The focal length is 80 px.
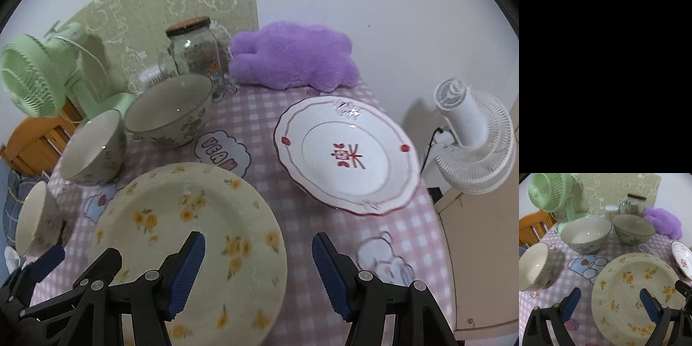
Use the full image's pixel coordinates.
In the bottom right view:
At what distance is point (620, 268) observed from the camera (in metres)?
0.159

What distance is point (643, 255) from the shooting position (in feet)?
0.574

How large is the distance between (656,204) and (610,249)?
33.3cm

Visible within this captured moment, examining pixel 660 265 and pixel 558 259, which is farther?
pixel 558 259

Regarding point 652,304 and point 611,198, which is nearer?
point 652,304

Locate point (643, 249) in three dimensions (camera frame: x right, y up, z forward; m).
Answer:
(0.117, 0.031, 0.231)

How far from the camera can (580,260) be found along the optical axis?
20.7 cm

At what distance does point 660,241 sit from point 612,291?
0.881 feet

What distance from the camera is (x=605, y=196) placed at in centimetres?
29.9

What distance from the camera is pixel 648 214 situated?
0.286 metres

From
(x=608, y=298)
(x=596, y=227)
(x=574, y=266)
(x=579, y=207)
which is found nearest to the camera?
(x=608, y=298)

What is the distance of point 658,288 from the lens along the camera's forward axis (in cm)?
15.1

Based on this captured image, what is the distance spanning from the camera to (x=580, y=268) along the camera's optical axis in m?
0.192

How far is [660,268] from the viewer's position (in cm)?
16.0

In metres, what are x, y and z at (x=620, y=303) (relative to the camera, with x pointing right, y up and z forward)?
(0.029, -0.083, 0.139)

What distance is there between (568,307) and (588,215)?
368mm

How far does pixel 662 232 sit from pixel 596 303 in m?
0.360
